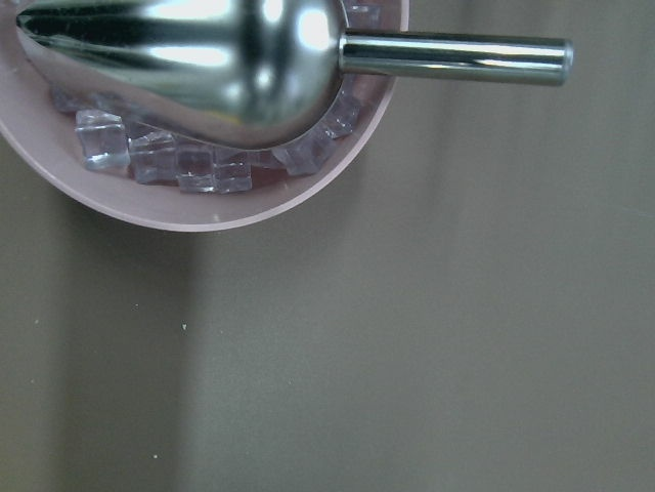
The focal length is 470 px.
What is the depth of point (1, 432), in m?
0.332
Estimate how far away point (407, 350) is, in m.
0.344
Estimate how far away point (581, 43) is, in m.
0.320
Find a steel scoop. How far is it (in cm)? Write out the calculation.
Location: (242, 74)
Endpoints: (43, 74), (567, 74)
Apparent size = 567 - 43 = 524 px
Actual size: about 23.9 cm
Depth = focal length * actual size / apparent size = 470 * 23.9 / 524 = 21.4 cm
